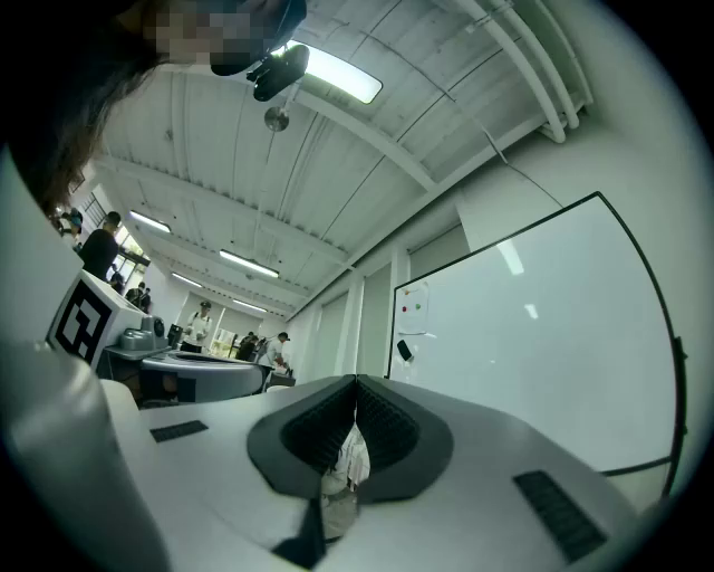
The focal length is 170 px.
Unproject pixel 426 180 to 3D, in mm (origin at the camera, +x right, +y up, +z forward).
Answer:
(637, 982, 1298)

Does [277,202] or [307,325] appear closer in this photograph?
[277,202]

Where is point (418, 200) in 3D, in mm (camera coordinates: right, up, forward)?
(623, 880, 1499)

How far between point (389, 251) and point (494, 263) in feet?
5.08

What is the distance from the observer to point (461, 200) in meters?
1.26

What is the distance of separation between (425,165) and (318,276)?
9.128ft

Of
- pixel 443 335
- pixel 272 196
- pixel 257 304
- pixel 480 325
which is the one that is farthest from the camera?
pixel 257 304

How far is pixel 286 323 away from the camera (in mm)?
5252

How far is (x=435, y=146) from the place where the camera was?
1149mm

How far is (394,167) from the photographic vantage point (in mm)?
1411

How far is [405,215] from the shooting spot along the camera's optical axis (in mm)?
1687

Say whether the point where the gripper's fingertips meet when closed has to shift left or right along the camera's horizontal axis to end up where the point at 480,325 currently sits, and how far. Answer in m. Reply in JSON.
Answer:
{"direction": "right", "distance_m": 0.496}

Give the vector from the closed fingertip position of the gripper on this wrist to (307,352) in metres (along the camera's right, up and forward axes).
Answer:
(-1.093, -1.374, 3.459)

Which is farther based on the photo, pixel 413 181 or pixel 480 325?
pixel 413 181

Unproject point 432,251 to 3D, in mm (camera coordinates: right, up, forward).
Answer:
(804, 392, 1663)

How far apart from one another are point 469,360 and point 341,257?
2.33 metres

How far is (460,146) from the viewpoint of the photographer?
3.522 feet

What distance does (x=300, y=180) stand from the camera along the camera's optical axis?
5.449 feet

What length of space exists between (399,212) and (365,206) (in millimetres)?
426

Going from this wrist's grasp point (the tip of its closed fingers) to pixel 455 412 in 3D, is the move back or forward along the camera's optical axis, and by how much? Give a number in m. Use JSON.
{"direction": "back", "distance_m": 0.051}

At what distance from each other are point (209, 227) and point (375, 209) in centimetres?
301.3

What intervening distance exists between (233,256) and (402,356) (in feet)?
10.36

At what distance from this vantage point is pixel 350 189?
5.612 ft

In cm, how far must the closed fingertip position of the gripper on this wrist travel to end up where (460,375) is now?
67.4

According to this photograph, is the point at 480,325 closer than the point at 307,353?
Yes

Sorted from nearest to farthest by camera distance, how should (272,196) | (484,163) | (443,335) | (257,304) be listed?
(443,335) → (484,163) → (272,196) → (257,304)

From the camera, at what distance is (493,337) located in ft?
1.65
